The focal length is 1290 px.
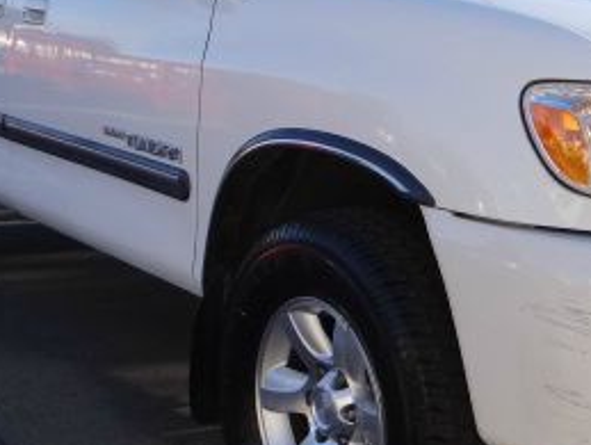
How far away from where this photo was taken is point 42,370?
185 inches

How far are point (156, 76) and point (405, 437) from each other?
140cm

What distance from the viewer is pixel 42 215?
4.43 m

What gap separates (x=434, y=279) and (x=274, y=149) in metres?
0.57

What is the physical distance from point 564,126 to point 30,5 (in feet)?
7.89

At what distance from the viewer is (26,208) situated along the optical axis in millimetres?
4551

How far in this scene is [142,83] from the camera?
11.8 ft

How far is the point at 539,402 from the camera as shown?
2.38 metres

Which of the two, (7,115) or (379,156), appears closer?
(379,156)

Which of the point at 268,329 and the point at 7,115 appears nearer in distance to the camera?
the point at 268,329

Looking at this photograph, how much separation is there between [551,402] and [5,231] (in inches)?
205

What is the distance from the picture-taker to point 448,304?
2.59 m

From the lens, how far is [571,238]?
2.35m

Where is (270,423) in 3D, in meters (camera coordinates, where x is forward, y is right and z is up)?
(3.13, -0.05, -0.47)

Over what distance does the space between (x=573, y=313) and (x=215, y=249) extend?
126 centimetres

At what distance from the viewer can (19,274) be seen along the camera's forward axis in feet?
20.2

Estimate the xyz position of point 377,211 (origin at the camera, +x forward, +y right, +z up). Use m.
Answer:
(2.82, 0.18, 0.02)

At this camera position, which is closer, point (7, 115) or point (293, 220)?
point (293, 220)

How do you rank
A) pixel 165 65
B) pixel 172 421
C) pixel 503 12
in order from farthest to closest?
pixel 172 421 → pixel 165 65 → pixel 503 12

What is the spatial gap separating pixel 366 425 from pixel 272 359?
0.37 m

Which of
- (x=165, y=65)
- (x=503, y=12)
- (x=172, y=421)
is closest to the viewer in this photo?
(x=503, y=12)

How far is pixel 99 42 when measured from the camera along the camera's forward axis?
3837 millimetres

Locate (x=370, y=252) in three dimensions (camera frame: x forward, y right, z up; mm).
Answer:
(2686, 156, -61)
